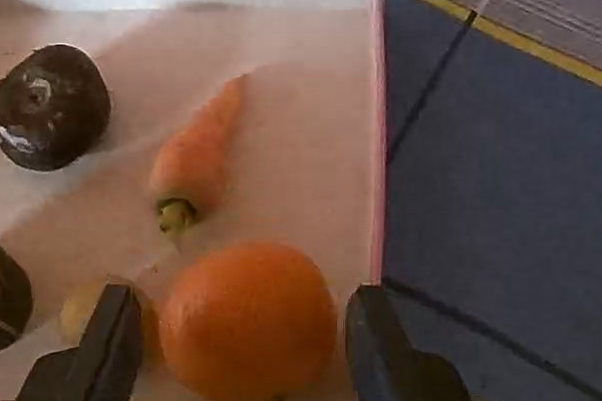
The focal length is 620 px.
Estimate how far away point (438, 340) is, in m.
0.15
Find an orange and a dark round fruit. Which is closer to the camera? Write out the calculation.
Orange: pixel (247, 321), depth ≈ 12.5 cm
Dark round fruit: pixel (52, 103), depth ≈ 18.6 cm
Compare the depths: 12.5 < 18.6
Closer: orange
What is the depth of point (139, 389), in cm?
15.1
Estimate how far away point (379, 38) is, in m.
0.18
